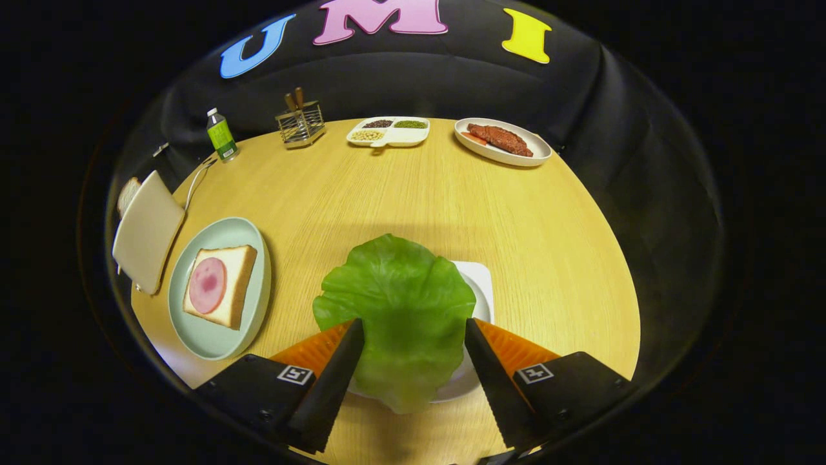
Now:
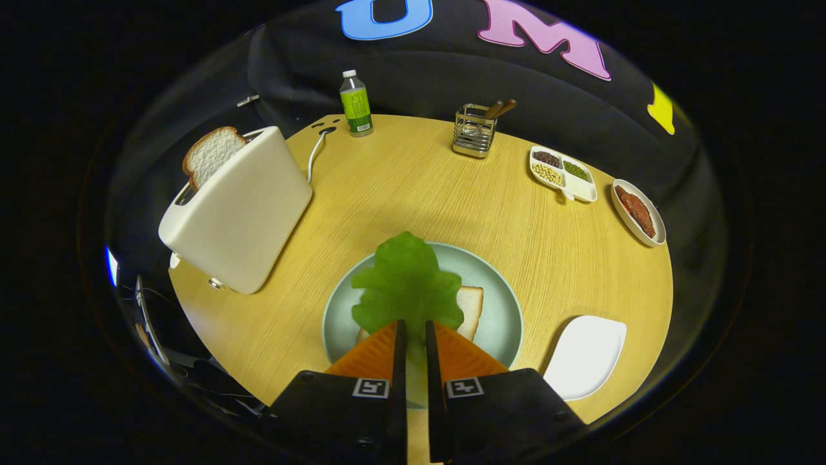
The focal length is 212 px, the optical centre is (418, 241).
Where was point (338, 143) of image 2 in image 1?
[212, 171]
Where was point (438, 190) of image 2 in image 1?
[258, 183]
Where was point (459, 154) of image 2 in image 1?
[290, 149]
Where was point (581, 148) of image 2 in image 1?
[431, 106]
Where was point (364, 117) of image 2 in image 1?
[227, 145]
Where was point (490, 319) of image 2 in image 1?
[257, 273]
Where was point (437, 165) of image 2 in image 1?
[269, 163]
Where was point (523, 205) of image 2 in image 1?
[325, 170]
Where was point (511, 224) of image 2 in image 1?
[305, 189]
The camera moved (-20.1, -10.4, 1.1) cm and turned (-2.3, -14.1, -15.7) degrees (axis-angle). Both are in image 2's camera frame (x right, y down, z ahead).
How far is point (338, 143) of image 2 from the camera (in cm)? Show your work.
Match in image 1: (212, 171)
Lens distortion: too large to triangulate
Depth ≈ 45.2 cm
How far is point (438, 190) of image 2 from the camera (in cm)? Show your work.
Match in image 1: (258, 183)
Lens distortion: too large to triangulate
Depth ≈ 33.2 cm
